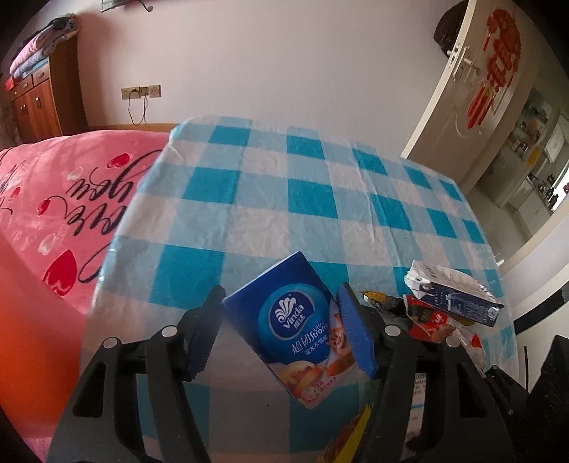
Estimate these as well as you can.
Camera-to-point at (414, 311) range? In centimeters, please. Reply in plain English.
=> Roughly 15.2 centimetres.
Camera-to-point at (153, 171) range? In centimeters, please. Reply in plain English.
=> Roughly 22.3 centimetres.
Camera-to-point at (368, 336) range? In centimeters, please. Reply in plain English.
=> Roughly 7.1 centimetres.
Camera-to-point at (415, 148) range? In centimeters, please. Reply in plain English.
=> Roughly 89.5 centimetres.
